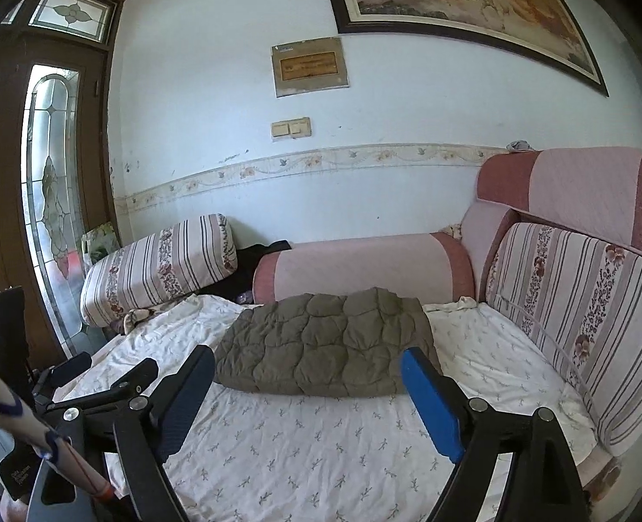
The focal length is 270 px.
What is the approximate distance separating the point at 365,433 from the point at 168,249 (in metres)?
0.958

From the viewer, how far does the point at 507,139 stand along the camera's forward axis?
94.7 centimetres

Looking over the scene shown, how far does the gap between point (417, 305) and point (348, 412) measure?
1.155ft

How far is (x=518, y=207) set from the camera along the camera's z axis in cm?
70.6

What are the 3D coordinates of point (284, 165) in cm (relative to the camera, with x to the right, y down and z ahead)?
(-15.8, -42.0, 111.0)

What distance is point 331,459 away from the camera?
0.364 metres

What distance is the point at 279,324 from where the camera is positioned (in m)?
0.670

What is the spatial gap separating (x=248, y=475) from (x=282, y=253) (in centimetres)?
81.6

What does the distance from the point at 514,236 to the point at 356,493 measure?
0.837m

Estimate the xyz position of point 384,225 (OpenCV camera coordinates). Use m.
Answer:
(0.278, -0.155, 1.136)

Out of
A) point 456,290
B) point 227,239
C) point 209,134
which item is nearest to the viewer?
point 456,290

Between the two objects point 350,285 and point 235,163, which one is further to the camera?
point 235,163

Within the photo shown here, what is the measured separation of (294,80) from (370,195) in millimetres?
637

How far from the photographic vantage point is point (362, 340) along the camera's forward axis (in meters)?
0.589

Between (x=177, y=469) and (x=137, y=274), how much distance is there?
811 millimetres

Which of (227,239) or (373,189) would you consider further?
(373,189)

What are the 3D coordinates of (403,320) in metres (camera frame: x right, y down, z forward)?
(0.209, 0.147, 0.635)

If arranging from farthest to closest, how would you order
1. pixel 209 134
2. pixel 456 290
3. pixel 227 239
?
pixel 209 134 → pixel 227 239 → pixel 456 290

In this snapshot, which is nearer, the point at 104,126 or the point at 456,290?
the point at 456,290

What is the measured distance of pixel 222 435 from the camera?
41.5 cm

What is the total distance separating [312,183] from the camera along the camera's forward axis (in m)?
1.120

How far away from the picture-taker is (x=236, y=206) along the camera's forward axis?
1177 millimetres

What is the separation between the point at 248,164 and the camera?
1124mm
